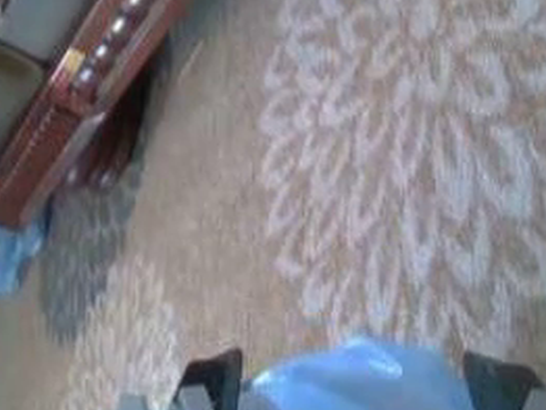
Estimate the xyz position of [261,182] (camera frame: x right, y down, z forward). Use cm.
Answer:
(-1.1, -1.9, 70.5)

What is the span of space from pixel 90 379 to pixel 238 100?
1.223ft

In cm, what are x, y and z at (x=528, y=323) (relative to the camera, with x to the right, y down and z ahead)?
(16.6, 5.7, 43.4)

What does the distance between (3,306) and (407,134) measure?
0.969m

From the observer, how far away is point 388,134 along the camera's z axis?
22.39 inches

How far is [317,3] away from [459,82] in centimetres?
21.0

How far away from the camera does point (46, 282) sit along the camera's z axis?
114.1 centimetres

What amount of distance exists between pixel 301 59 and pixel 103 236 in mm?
433

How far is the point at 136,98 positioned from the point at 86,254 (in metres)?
0.194

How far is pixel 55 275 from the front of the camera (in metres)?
1.113

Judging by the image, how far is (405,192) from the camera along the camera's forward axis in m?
0.541

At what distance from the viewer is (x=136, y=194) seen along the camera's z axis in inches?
36.92

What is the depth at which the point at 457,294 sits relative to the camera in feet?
1.587

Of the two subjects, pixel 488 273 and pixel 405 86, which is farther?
pixel 405 86

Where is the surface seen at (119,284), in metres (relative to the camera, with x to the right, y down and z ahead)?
(-0.202, 0.077, 0.917)

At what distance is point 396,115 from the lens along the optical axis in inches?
22.28

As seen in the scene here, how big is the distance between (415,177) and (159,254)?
0.407 m

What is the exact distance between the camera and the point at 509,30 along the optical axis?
19.20 inches

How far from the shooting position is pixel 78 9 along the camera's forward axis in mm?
742
